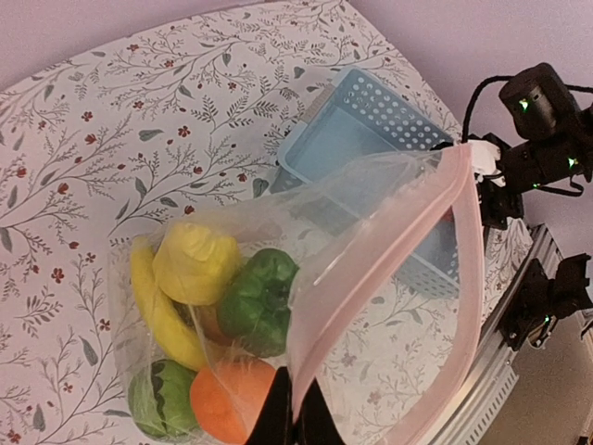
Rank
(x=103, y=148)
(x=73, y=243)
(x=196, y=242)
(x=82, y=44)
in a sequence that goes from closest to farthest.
(x=196, y=242), (x=73, y=243), (x=103, y=148), (x=82, y=44)

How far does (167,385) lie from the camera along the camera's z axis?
0.22m

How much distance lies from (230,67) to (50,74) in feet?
0.95

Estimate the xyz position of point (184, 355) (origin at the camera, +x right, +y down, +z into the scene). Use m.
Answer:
(-0.090, 0.113, 0.234)

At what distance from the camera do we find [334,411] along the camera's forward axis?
31.9 cm

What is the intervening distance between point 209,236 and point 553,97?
342 millimetres

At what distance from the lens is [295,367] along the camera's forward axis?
84mm

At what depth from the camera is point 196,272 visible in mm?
231

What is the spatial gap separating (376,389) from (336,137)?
34.5cm

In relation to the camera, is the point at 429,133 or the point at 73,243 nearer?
the point at 73,243

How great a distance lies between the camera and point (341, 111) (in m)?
0.47

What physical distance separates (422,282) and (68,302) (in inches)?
16.70

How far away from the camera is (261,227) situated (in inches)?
14.53

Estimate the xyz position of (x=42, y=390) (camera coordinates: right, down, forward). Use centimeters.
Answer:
(-27.2, 18.7, 23.1)

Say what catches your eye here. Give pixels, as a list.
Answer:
- clear crinkly zip-top bag (371, 218)

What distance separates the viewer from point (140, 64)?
39.9 centimetres

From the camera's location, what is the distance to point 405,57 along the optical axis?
0.63 m

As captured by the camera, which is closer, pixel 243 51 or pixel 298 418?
pixel 298 418
